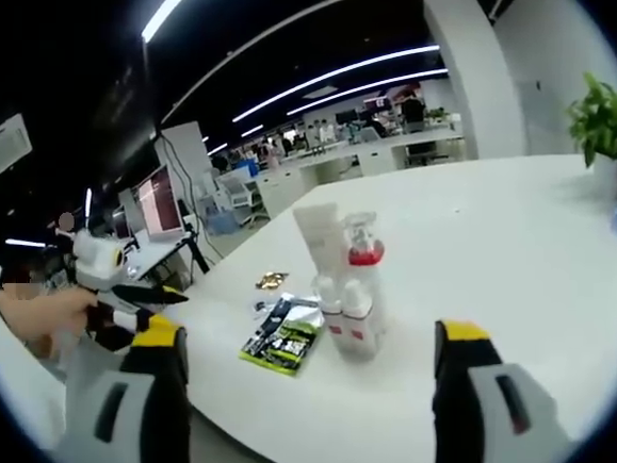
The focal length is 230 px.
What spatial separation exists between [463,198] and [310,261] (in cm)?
47.9

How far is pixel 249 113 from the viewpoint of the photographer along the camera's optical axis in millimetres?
4818

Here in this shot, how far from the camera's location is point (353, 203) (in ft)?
2.647

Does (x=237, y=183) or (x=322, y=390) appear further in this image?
(x=237, y=183)

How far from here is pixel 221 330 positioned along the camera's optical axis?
0.382m

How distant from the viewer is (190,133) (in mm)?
4019

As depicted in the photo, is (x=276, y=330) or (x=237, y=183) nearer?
(x=276, y=330)

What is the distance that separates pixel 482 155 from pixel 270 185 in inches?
108.91

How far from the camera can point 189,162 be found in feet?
13.046

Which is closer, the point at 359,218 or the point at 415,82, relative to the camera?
the point at 359,218

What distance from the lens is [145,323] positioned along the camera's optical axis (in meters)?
0.200

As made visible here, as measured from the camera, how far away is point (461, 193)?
22.67 inches

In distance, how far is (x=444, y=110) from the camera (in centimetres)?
393.9

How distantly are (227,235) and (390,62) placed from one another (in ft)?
17.121

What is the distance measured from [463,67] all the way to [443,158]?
1703 millimetres

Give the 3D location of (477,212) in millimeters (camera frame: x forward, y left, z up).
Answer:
(445, -426, 46)

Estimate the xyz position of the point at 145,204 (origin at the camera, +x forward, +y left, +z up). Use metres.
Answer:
(0.726, 0.659, 0.104)
